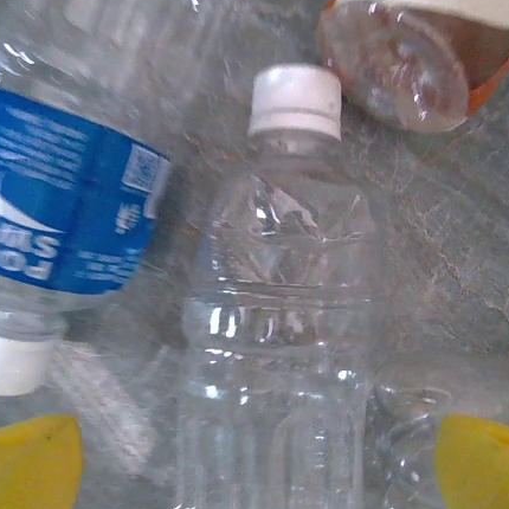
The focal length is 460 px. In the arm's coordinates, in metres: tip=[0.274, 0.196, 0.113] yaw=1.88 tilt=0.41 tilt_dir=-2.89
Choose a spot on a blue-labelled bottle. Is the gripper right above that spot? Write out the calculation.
Blue-labelled bottle: at (47, 186)
Going straight down, the gripper lands at: (251, 338)
Offset right in the picture ≈ -0.054 m
Offset up in the picture ≈ 0.054 m
Picture right, in the arm's axes = (cos(yaw), sin(yaw)) = (cos(1.88), sin(1.88)) = (-0.304, 0.953)
Picture up, in the arm's axes = (-sin(yaw), cos(yaw)) = (-0.953, -0.304)
Move = offset right · picture right + offset up · picture up = -0.054 · (-0.304, 0.953) + 0.054 · (-0.953, -0.304) = (-0.035, -0.068) m
New position = tip + move = (0.274, 0.196) + (-0.035, -0.068) = (0.239, 0.128) m
Distance to move = √((-0.035)² + (-0.068)²) = 0.076 m
Lined up (within 0.02 m)? 0.076 ≥ 0.02, so no
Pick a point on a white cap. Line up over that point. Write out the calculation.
White cap: at (292, 95)
Going straight down, the gripper lands at: (251, 338)
Offset right in the picture ≈ 0.013 m
Offset up in the picture ≈ 0.085 m
Picture right, in the arm's axes = (cos(yaw), sin(yaw)) = (cos(1.88), sin(1.88)) = (-0.304, 0.953)
Picture up, in the arm's axes = (-sin(yaw), cos(yaw)) = (-0.953, -0.304)
Move = offset right · picture right + offset up · picture up = 0.013 · (-0.304, 0.953) + 0.085 · (-0.953, -0.304) = (-0.085, -0.013) m
New position = tip + move = (0.274, 0.196) + (-0.085, -0.013) = (0.189, 0.183) m
Distance to move = √((-0.085)² + (-0.013)²) = 0.086 m
Lined up already (within 0.02 m)? 0.086 ≥ 0.02, so no
